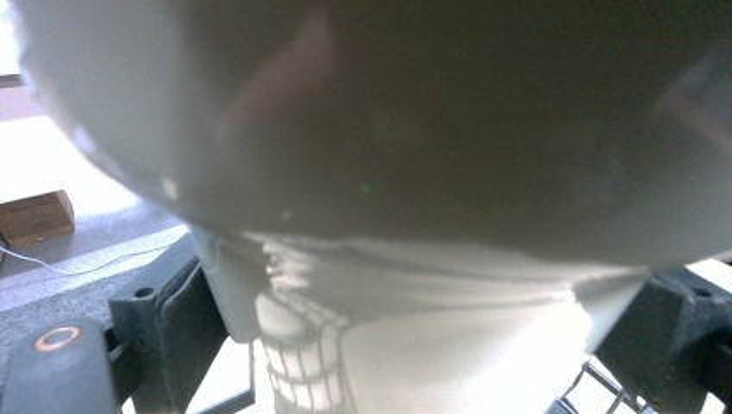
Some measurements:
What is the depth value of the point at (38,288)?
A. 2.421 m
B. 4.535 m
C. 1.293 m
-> C
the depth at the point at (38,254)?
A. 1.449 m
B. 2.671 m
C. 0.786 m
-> A
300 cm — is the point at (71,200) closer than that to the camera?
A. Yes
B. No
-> A
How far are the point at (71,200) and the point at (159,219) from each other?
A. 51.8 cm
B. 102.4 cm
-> A
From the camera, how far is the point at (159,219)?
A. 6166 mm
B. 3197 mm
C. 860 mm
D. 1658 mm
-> D
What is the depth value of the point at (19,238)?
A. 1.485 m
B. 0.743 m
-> A
